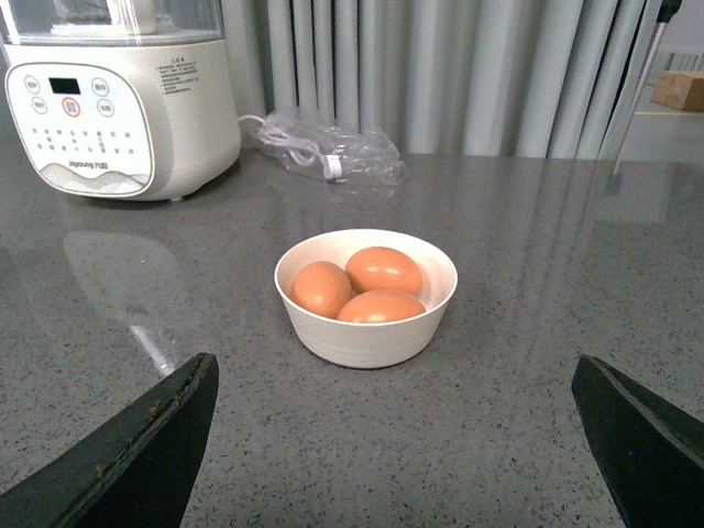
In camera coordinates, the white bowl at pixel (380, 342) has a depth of 24.9 cm.
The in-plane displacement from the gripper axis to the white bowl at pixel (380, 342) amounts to 0.7 cm to the right and 9.1 cm down.
